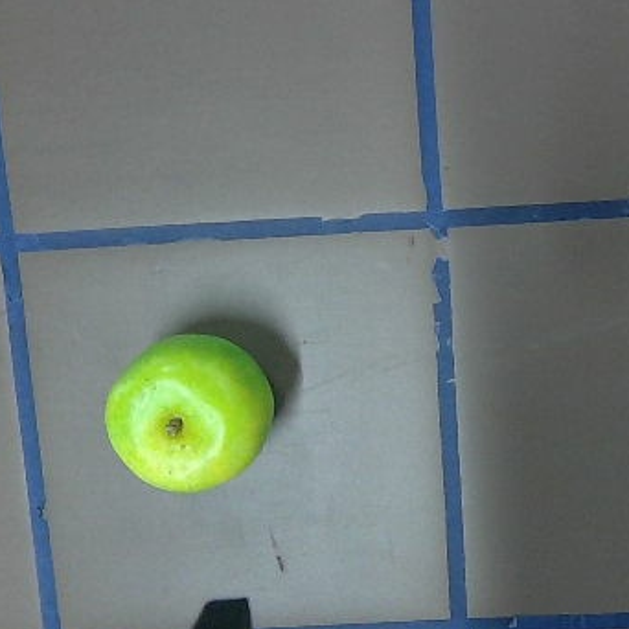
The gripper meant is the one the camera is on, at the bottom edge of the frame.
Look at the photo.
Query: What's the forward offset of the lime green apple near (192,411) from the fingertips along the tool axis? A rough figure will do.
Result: around 26 centimetres
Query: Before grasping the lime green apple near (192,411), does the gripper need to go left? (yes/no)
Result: yes
